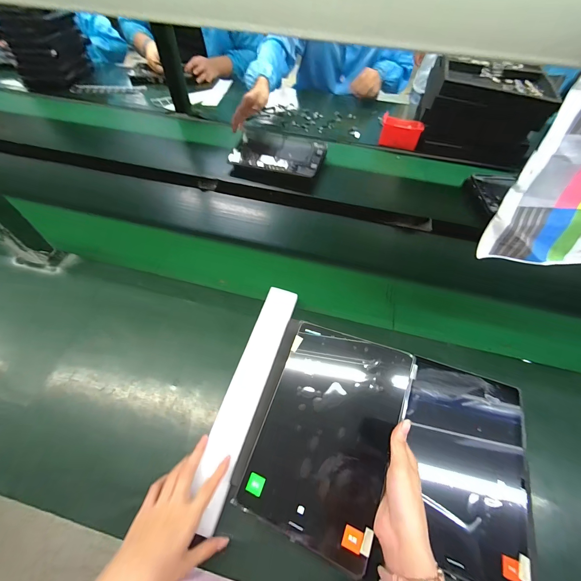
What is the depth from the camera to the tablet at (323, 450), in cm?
36.7
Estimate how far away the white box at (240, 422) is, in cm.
44.6
